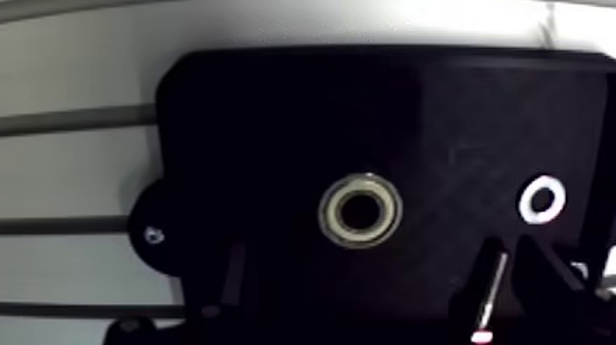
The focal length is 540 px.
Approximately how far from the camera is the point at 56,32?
7.60 inches

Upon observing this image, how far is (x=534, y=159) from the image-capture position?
22.0cm

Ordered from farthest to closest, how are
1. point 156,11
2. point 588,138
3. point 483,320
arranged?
point 483,320 → point 588,138 → point 156,11

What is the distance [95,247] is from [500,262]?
0.609ft

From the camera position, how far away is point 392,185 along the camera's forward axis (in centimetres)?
21.3

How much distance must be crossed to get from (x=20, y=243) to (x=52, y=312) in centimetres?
4.4

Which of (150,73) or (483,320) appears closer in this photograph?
(150,73)

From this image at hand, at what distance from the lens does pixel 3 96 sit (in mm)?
201

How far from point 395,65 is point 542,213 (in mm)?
100

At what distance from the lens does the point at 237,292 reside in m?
0.14

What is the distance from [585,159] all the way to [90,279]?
238 millimetres

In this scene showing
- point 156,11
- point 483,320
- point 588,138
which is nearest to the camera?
point 156,11

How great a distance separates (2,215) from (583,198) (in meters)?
0.27

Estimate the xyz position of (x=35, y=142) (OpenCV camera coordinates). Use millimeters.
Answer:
(-117, -14, 210)

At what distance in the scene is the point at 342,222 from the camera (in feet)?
0.71

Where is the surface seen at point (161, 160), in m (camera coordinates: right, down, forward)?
(-0.061, -0.005, 0.218)

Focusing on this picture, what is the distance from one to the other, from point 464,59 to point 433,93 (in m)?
0.02

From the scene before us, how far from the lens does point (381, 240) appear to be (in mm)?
219

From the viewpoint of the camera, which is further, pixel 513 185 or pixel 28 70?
pixel 513 185

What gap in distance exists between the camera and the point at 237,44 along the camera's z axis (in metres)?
0.20

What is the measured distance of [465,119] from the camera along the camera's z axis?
0.694 ft

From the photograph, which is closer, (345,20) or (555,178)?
(345,20)

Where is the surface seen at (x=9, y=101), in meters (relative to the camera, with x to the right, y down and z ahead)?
(-0.127, -0.031, 0.202)
